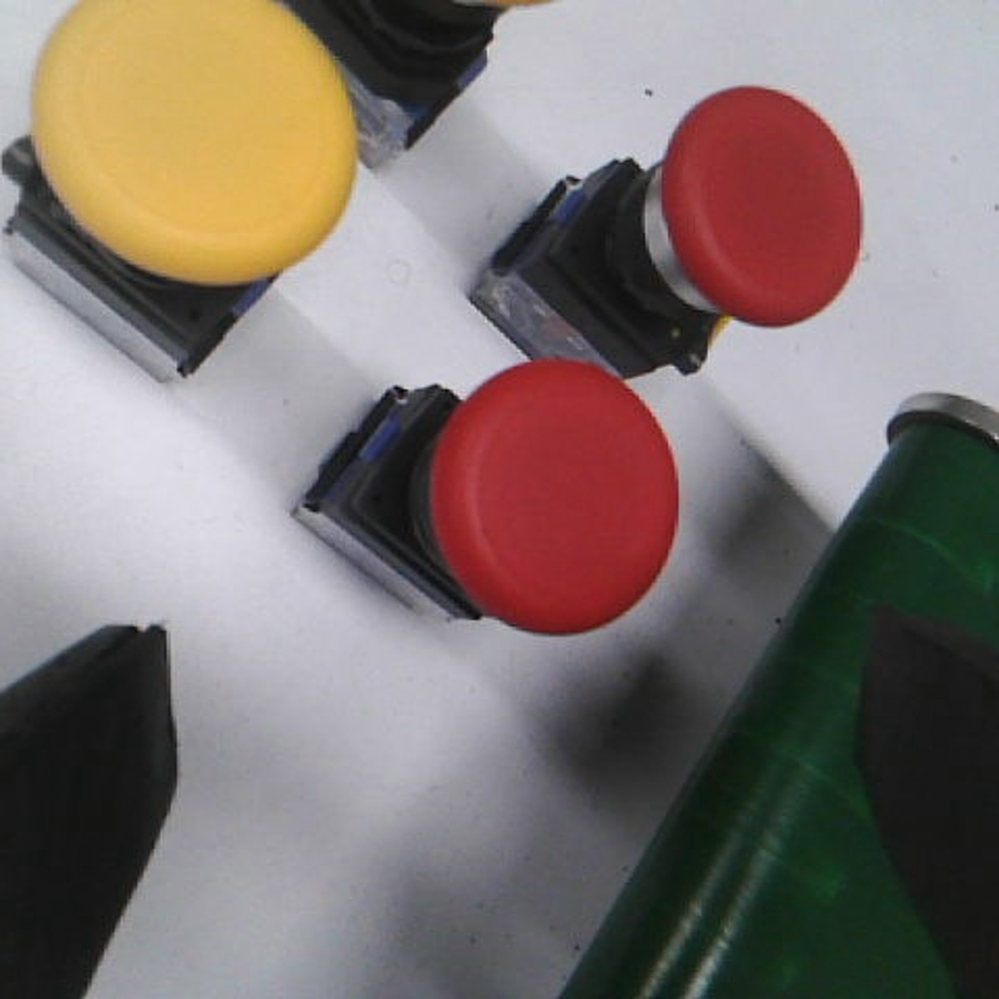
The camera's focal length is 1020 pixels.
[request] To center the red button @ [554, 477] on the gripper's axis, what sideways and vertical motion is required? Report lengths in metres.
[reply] right by 0.006; up by 0.019
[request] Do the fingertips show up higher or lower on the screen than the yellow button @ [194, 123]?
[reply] lower
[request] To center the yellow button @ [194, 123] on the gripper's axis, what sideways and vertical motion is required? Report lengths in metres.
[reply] left by 0.038; up by 0.066
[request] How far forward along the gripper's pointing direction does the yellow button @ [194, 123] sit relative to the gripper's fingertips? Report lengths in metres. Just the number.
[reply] 0.034
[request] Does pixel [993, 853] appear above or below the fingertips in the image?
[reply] below
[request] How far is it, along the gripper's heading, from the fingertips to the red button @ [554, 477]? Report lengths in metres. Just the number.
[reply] 0.035
